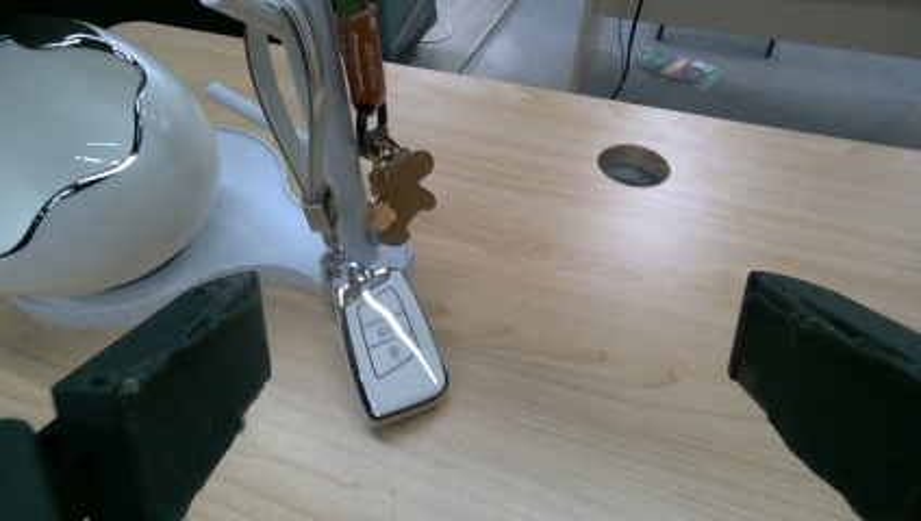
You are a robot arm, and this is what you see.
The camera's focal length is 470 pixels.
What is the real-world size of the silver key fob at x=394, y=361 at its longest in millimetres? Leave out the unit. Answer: 65
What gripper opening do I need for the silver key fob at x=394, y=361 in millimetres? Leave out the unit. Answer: 38
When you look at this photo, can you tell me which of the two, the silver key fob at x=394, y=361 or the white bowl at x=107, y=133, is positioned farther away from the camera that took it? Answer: white bowl
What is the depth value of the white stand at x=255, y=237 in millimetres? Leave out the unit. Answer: 270
